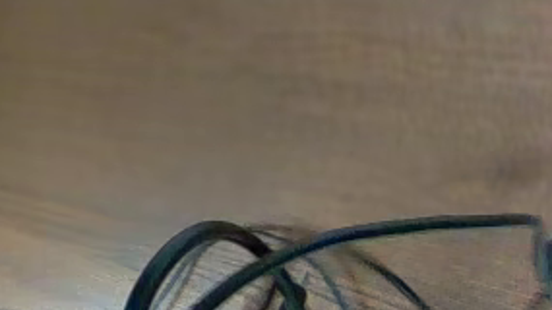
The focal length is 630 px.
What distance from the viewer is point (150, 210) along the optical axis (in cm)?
49.3

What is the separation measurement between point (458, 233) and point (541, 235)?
0.041 metres

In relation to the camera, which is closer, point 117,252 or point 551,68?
point 551,68

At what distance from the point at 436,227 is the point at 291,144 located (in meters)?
0.106

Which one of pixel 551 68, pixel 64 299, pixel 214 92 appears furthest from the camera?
pixel 64 299

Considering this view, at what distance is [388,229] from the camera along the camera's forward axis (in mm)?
406

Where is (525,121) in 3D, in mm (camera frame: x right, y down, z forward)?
(132, -19, 379)

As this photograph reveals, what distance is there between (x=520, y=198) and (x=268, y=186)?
152 millimetres

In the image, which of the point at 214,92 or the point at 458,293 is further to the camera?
the point at 214,92

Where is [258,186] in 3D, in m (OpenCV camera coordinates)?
(-0.014, 0.022, 0.451)

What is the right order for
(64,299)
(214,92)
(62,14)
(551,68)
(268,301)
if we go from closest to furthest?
1. (551,68)
2. (268,301)
3. (214,92)
4. (64,299)
5. (62,14)

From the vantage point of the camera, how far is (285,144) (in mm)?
444

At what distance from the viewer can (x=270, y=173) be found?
44.8cm

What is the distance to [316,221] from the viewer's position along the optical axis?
42.8 cm

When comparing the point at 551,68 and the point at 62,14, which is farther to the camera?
the point at 62,14

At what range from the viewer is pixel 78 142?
53.9cm

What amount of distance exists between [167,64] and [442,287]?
0.257 metres

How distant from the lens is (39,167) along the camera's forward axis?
1.838ft

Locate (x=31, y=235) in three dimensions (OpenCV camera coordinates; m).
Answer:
(-0.226, 0.076, 0.557)

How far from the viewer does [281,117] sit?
448mm

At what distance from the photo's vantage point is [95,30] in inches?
21.38

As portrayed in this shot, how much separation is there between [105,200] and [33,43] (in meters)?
0.188

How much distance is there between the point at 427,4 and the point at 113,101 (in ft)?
0.854
